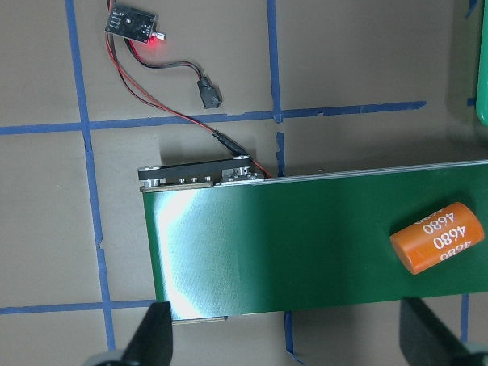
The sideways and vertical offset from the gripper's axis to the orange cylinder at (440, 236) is 190 mm right and 36 mm down.
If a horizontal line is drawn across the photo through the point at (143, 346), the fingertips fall above it.
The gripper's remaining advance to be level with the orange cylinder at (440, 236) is 241 mm.
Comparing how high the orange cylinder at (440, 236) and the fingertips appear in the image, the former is higher.
